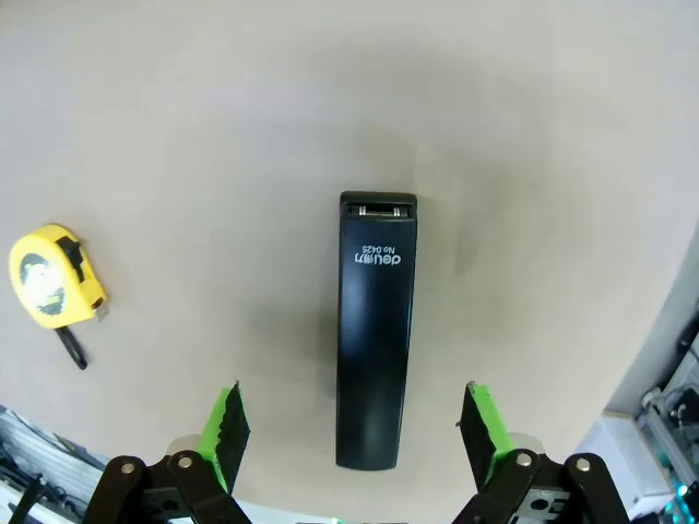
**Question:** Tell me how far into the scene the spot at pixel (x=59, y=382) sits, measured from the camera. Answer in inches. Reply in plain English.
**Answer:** The depth of the spot at pixel (x=59, y=382) is 9.2 inches.

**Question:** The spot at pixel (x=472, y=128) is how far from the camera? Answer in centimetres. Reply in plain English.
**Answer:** In this image, the depth of the spot at pixel (x=472, y=128) is roughly 15.4 centimetres.

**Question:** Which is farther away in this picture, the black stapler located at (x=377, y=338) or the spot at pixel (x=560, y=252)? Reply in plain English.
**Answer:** Out of the black stapler located at (x=377, y=338) and the spot at pixel (x=560, y=252), the one further from the camera is the spot at pixel (x=560, y=252).

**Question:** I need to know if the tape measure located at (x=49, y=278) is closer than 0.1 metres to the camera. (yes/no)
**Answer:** no

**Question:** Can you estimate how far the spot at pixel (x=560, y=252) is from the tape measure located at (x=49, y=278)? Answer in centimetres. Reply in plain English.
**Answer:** The direct distance between the tape measure located at (x=49, y=278) and the spot at pixel (x=560, y=252) works out to 26.6 centimetres.

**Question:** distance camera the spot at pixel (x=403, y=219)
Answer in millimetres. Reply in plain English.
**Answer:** The camera is separated from the spot at pixel (x=403, y=219) by 137 millimetres.

